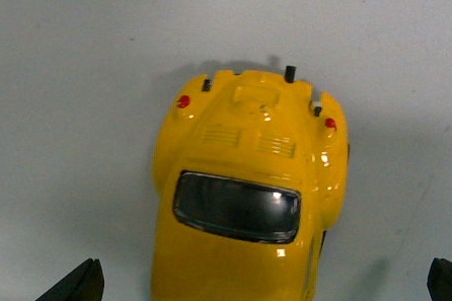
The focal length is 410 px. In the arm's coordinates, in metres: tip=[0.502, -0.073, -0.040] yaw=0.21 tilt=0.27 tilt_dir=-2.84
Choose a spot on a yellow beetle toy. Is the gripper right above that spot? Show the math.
Yellow beetle toy: at (244, 233)
Going straight down, the gripper lands at: (258, 262)
Error right in the picture ≈ -0.001 m
Error up in the picture ≈ 0.023 m
Picture right, in the arm's axes = (cos(yaw), sin(yaw)) = (cos(0.21), sin(0.21)) = (0.978, 0.208)
Picture up, in the arm's axes = (-sin(yaw), cos(yaw)) = (-0.208, 0.978)
Move = error right × picture right + error up × picture up = -0.001 × (0.978, 0.208) + 0.023 × (-0.208, 0.978) = (-0.006, 0.022) m
Goal = tip + move = (0.502, -0.073) + (-0.006, 0.022) = (0.496, -0.051) m
Distance to move = √((-0.006)² + 0.022²) = 0.023 m
Lined up (within 0.02 m)? 0.023 ≥ 0.02, so no
